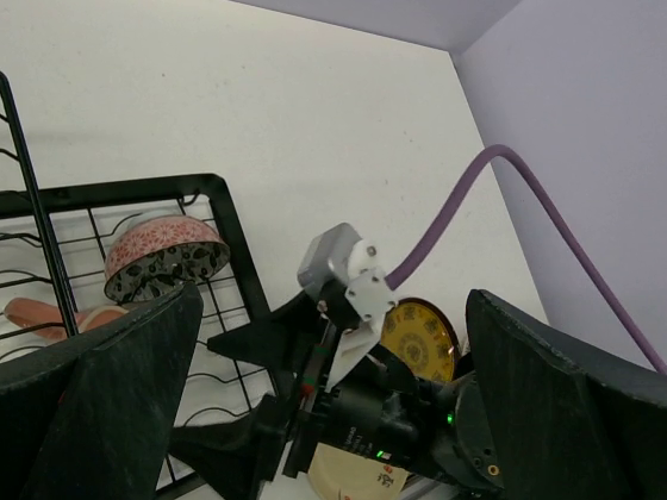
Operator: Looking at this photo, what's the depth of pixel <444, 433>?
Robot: roughly 25.7cm
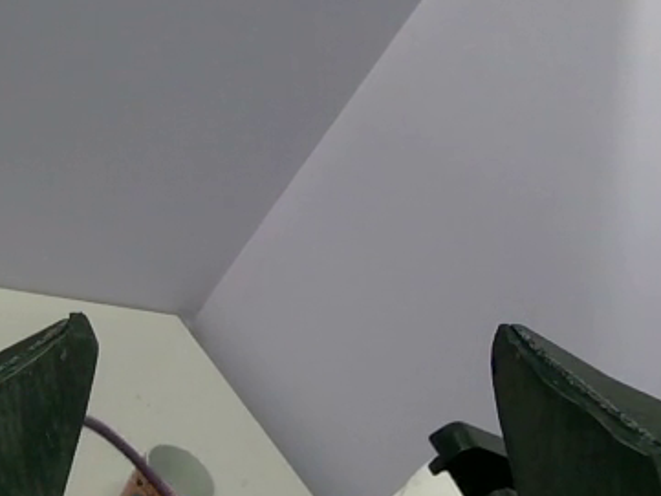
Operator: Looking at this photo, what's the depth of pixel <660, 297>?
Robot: roughly 88.3cm
